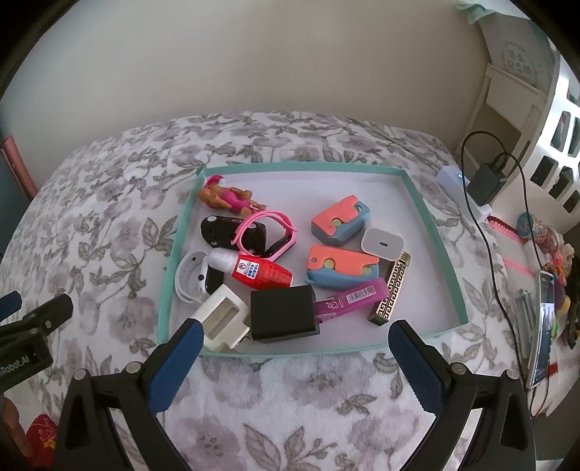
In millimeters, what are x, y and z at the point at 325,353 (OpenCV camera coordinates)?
(24, 76, 161)

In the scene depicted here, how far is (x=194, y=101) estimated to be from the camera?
437mm

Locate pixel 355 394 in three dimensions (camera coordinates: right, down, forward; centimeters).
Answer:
(5.3, 12.1, 16.2)

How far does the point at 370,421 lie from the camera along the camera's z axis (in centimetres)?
14.7

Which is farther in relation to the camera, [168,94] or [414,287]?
[168,94]

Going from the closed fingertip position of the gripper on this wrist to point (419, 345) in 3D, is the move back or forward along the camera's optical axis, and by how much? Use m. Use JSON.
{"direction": "back", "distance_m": 0.051}

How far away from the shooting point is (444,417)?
0.04 meters

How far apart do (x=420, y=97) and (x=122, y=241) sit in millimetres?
681

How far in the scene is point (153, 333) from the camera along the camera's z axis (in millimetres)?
184

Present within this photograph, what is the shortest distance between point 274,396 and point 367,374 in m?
0.08

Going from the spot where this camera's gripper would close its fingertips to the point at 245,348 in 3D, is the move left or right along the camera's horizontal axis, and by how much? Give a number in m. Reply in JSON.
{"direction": "left", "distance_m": 0.044}

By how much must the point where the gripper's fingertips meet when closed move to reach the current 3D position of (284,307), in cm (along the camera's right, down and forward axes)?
(-0.9, 0.3, 3.7)

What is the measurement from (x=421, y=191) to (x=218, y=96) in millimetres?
511

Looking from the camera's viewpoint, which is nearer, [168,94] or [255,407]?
[255,407]

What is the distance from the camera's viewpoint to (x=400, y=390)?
0.528 feet

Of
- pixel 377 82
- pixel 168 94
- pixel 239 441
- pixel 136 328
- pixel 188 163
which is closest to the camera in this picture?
pixel 239 441

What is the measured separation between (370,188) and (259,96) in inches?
14.83

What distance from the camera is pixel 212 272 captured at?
7.49 inches

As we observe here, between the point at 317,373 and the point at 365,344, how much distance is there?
51 mm

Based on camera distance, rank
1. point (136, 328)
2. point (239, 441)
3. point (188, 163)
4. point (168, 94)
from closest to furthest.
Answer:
point (239, 441)
point (136, 328)
point (188, 163)
point (168, 94)

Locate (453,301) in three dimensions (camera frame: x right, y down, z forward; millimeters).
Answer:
(169, 50, 190)

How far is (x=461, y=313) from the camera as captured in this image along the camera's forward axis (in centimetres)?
17.5

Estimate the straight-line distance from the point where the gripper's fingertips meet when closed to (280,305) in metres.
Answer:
0.04

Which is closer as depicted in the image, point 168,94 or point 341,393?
point 341,393

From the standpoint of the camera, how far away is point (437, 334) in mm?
178

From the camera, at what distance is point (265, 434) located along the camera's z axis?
14.2cm

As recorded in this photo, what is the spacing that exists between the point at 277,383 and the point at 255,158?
11.92 inches
